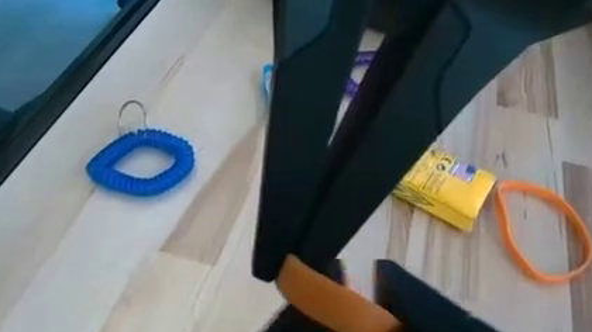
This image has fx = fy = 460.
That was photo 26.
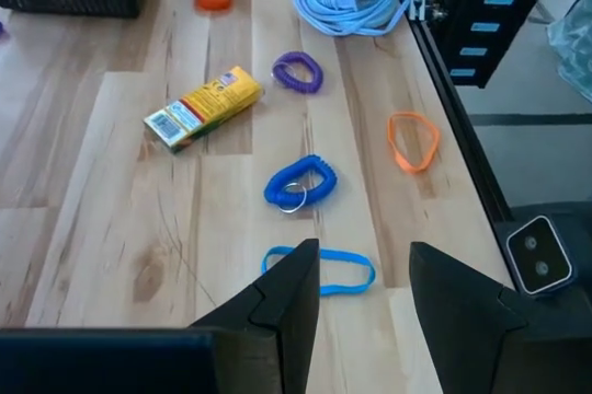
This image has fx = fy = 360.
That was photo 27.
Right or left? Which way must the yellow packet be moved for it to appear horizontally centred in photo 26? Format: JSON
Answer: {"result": "left"}
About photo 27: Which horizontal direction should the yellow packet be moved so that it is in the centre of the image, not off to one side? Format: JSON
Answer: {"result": "right"}
